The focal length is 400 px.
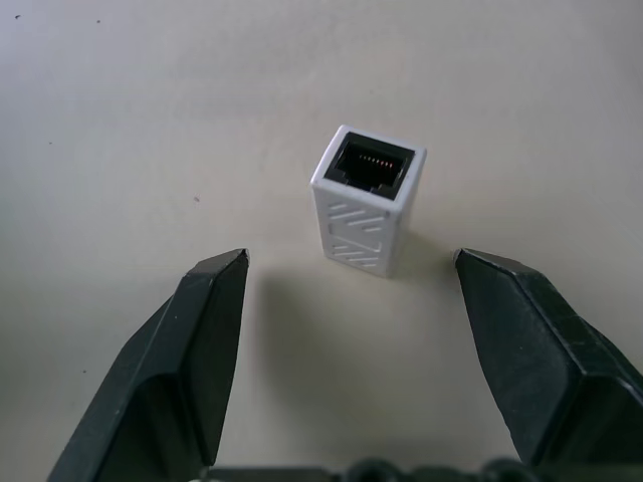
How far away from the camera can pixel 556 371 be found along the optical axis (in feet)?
0.203

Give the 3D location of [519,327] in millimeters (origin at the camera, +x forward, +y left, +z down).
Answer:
(72, -36, 16)

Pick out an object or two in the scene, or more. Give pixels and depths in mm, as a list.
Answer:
- white coupler (366,200): 80 mm

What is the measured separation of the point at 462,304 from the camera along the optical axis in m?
0.101

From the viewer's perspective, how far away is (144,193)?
0.396 ft

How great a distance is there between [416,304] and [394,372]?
0.018 metres

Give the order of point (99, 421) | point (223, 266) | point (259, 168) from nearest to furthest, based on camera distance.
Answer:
point (99, 421), point (223, 266), point (259, 168)

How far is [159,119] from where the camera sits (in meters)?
0.132

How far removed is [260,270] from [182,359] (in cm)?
4.9

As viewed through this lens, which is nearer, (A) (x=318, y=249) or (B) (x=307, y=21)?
(A) (x=318, y=249)

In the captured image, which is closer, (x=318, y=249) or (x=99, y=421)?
(x=99, y=421)

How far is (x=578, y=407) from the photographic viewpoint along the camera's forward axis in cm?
6.0

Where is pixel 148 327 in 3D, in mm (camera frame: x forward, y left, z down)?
(66, 29, 14)

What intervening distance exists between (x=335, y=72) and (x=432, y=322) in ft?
0.302

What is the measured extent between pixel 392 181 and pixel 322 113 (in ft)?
0.177

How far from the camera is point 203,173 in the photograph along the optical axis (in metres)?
0.123

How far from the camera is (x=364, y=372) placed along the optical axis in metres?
0.095

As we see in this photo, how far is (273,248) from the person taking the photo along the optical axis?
0.111 metres
